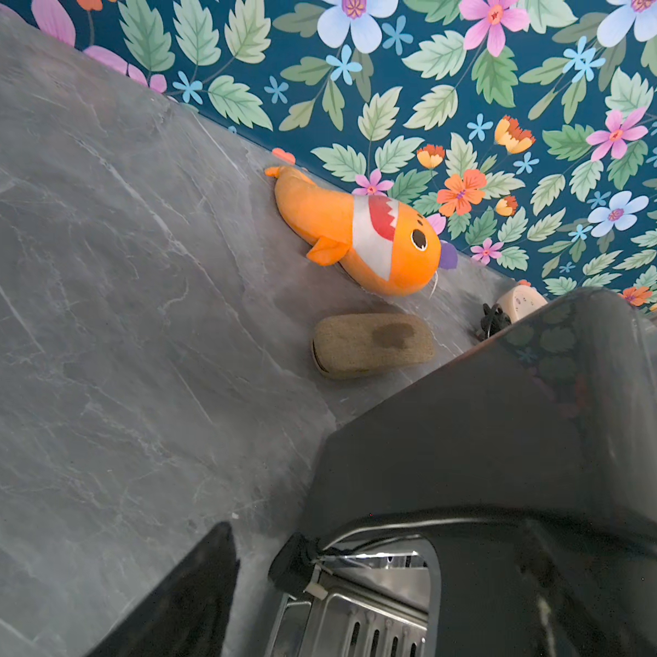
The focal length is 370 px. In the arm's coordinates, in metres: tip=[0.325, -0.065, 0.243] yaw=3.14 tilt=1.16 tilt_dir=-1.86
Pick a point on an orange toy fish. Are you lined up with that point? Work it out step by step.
Orange toy fish: pixel (368, 234)
Spot straight below the gripper: (203, 578)
Gap right in the picture ≈ 0.075 m
Gap up in the picture ≈ 0.288 m
Picture right, in the arm's axes = (cos(yaw), sin(yaw)) = (cos(3.14), sin(3.14)) = (-1.000, 0.002)
Picture up, in the arm's axes = (-sin(yaw), cos(yaw)) = (-0.002, -1.000)
Move = gap right * picture right + gap up * picture up = 0.075 * (-1.000, 0.002) + 0.288 * (-0.002, -1.000) = (-0.076, -0.288) m
Target = tip + move = (0.325, -0.065) + (-0.076, -0.288) = (0.249, -0.353) m
Distance to move = sqrt((-0.076)^2 + (-0.288)^2) = 0.298 m
Lined up (within 0.02 m)? 0.298 >= 0.02, so no
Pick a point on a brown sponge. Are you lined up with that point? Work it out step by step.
Brown sponge: pixel (361, 345)
Spot straight below the gripper: (203, 578)
Gap right in the picture ≈ 0.096 m
Gap up in the picture ≈ 0.189 m
Picture right, in the arm's axes = (cos(yaw), sin(yaw)) = (cos(3.14), sin(3.14)) = (-1.000, 0.002)
Picture up, in the arm's axes = (-sin(yaw), cos(yaw)) = (-0.002, -1.000)
Move = gap right * picture right + gap up * picture up = 0.096 * (-1.000, 0.002) + 0.189 * (-0.002, -1.000) = (-0.096, -0.189) m
Target = tip + move = (0.325, -0.065) + (-0.096, -0.189) = (0.229, -0.254) m
Distance to move = sqrt((-0.096)^2 + (-0.189)^2) = 0.212 m
Lined up (within 0.02 m)? 0.212 >= 0.02, so no
